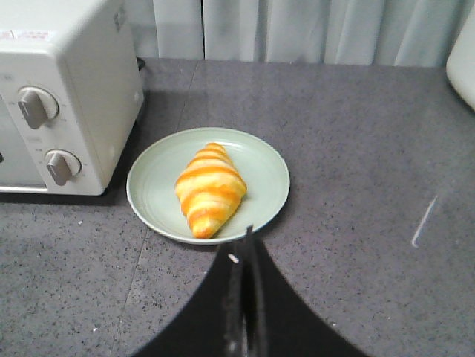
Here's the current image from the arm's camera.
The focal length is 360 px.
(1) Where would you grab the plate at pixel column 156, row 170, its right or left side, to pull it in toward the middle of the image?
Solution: Right
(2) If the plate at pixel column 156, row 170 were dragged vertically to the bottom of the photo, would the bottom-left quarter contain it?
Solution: Yes
